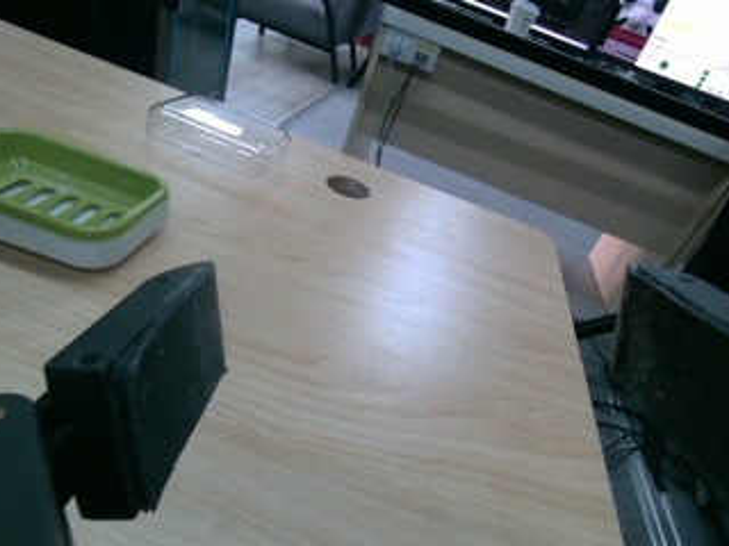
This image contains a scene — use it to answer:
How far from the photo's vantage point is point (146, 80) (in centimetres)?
62.3

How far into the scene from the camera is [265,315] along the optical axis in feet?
1.100

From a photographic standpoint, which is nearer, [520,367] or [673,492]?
[520,367]

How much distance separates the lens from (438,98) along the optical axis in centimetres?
145.5

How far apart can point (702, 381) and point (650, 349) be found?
0.44 inches

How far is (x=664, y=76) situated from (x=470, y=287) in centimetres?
152.7

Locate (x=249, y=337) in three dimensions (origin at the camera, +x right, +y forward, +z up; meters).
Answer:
(-0.072, 0.315, -0.041)

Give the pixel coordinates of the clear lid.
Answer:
[217,130]

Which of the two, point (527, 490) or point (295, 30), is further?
point (295, 30)

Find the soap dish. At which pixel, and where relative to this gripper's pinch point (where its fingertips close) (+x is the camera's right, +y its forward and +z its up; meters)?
[35, 194], offset (-0.245, 0.246, 0.062)

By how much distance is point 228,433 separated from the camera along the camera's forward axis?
0.256m

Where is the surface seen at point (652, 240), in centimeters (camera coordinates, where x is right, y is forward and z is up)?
(90.0, 149.4, 10.3)

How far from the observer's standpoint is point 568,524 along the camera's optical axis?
26.2 cm

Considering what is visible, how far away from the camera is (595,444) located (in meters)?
0.316

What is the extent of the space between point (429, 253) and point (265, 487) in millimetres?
277

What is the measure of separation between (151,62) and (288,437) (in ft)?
4.475

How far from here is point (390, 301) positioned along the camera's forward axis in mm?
385

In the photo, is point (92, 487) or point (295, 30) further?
point (295, 30)

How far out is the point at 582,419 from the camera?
0.332 m
